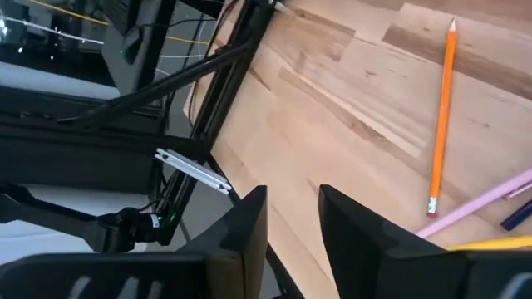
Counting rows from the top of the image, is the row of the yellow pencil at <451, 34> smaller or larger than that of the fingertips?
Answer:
smaller
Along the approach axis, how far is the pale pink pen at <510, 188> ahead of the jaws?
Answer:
9.3 cm
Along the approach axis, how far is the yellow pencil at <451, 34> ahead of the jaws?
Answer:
18.2 cm
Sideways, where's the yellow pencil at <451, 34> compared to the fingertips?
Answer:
right 16.2 cm
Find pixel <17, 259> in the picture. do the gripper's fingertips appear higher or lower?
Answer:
higher
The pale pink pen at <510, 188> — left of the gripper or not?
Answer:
no
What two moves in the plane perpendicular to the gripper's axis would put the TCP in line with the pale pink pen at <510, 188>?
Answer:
right 18.0 cm, down 4.7 cm
